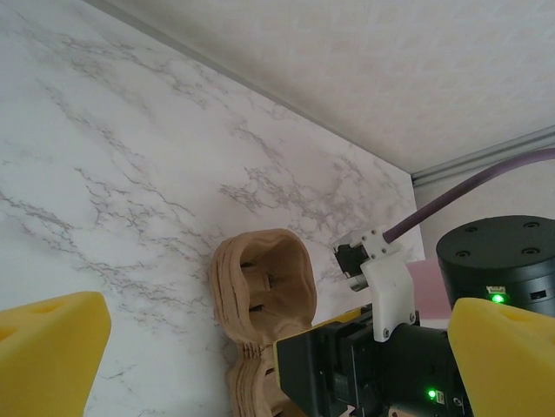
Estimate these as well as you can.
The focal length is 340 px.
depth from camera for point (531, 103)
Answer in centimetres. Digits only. 59.1
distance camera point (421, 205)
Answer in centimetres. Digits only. 86.4
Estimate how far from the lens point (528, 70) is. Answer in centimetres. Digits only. 50.9
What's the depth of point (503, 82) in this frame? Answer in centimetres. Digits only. 53.3
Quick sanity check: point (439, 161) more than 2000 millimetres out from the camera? no
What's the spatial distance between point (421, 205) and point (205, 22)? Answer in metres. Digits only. 0.677
